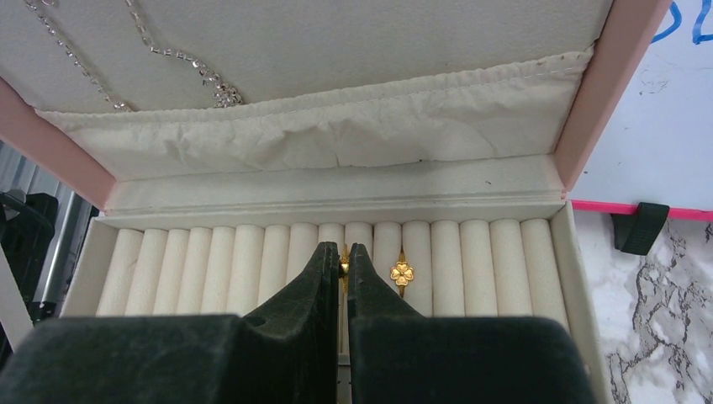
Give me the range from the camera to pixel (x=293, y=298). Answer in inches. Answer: 3.4
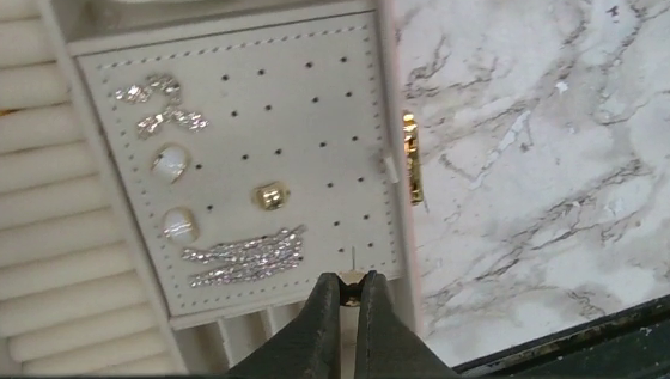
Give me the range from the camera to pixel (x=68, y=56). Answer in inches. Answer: 6.6
